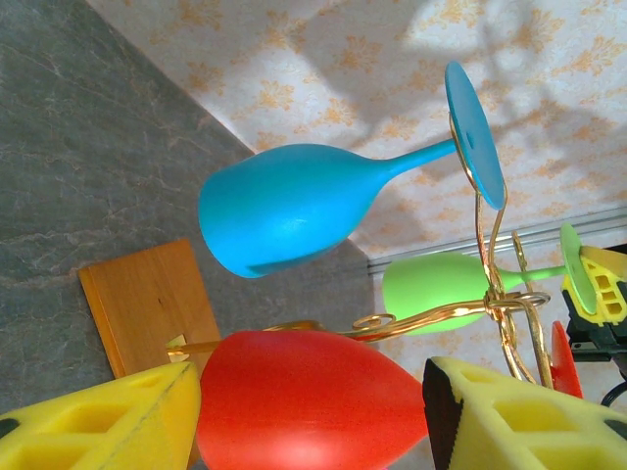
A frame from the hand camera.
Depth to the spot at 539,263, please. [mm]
797 mm.

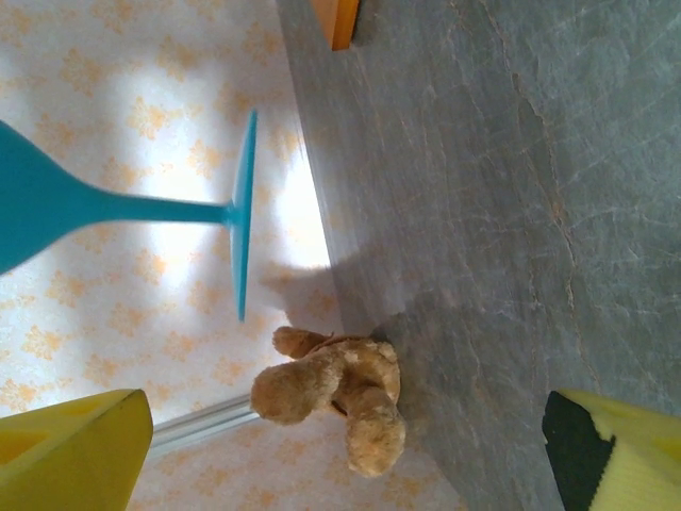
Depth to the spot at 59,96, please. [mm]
564 mm.

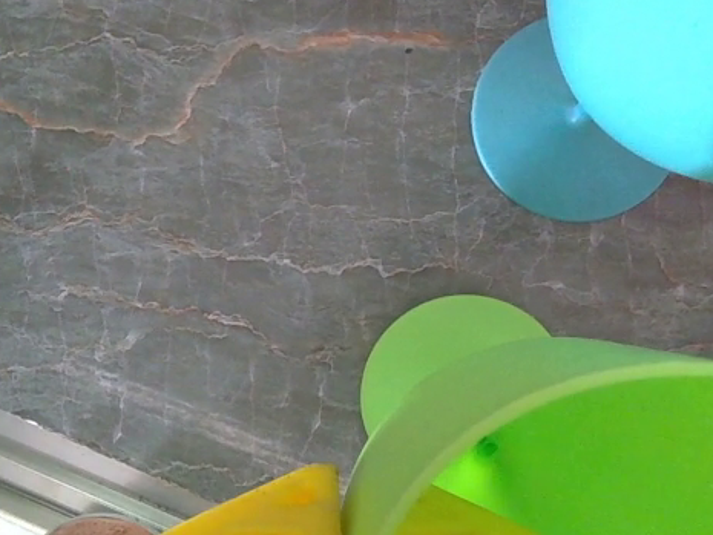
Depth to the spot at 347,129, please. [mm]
221 mm.

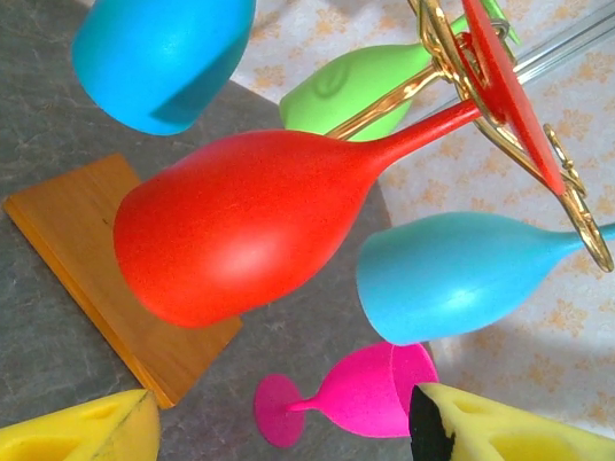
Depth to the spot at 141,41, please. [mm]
220 mm.

